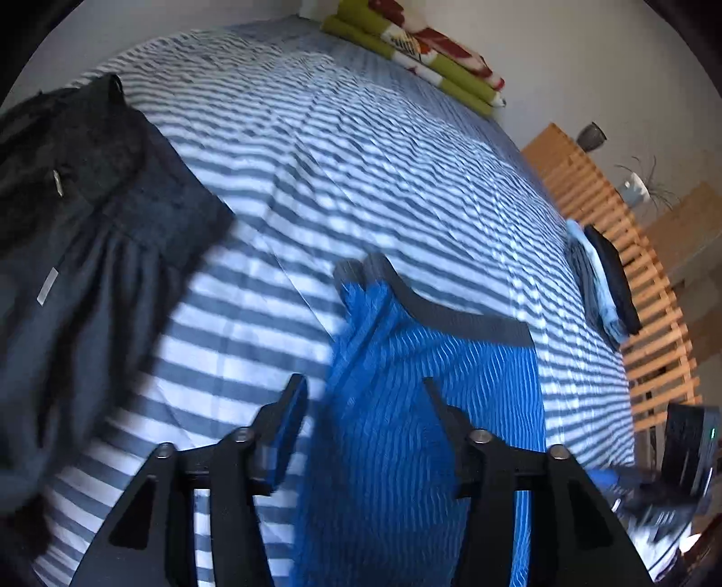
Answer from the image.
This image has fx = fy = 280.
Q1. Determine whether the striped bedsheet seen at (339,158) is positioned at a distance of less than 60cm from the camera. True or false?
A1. True.

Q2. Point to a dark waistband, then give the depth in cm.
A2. (465,318), 22cm

